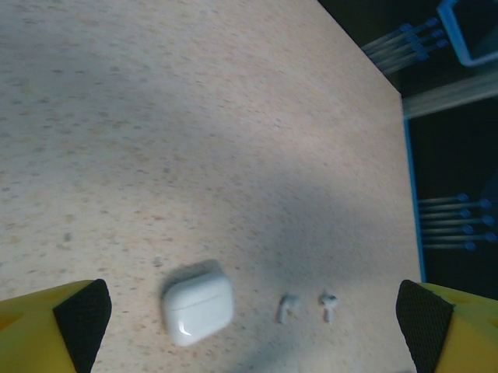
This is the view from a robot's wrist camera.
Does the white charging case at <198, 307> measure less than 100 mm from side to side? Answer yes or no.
yes
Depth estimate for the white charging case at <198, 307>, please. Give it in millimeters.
218 mm
